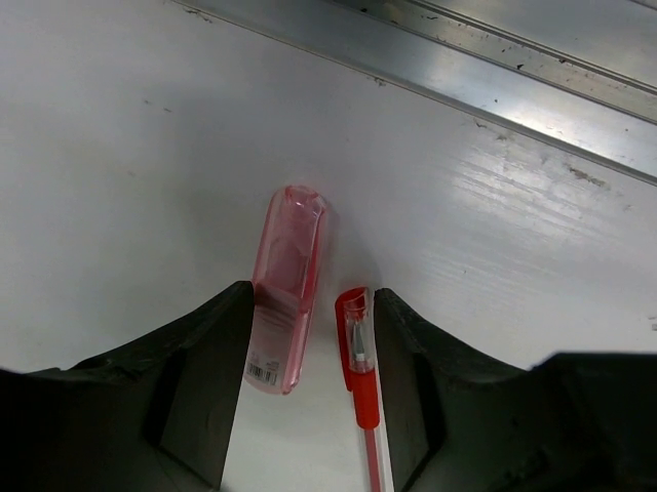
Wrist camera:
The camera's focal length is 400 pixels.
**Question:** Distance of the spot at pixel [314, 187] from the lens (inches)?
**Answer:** 5.6 in

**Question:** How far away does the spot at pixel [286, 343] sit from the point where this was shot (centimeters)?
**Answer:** 15.7 cm

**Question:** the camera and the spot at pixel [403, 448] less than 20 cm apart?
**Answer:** yes

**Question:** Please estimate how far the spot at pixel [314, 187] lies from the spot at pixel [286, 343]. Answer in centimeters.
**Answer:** 6.2 cm

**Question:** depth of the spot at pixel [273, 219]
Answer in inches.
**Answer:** 5.8 in

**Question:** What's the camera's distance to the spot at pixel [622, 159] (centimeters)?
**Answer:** 13.1 cm

